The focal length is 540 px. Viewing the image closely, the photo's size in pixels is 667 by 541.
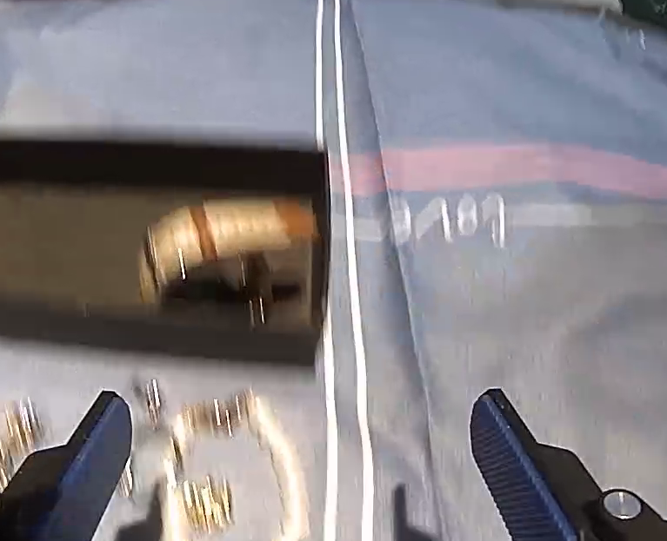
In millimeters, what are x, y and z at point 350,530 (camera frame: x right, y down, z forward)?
(7, 93, 176)

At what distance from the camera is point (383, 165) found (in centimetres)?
28.7

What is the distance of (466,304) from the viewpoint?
23.6 cm

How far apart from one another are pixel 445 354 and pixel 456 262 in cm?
5.0

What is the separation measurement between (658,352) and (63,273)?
28.6 cm

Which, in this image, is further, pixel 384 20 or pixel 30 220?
pixel 384 20

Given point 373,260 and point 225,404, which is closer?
point 225,404

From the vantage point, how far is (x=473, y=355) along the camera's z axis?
220mm

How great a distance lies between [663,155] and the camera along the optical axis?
32.2 centimetres

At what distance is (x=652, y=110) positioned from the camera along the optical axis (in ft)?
1.152

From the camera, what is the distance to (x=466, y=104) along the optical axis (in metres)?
0.319

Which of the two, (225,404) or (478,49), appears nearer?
(225,404)

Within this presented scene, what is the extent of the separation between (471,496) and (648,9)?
2137mm

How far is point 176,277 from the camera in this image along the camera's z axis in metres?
0.178

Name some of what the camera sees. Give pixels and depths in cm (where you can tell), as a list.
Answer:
- watch [230,231]: 18.5 cm
- pearl bracelet [248,491]

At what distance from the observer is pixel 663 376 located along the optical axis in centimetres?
21.5

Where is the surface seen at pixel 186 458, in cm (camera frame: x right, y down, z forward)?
(-5.4, 7.1, 18.7)

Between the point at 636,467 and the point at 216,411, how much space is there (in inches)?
6.95
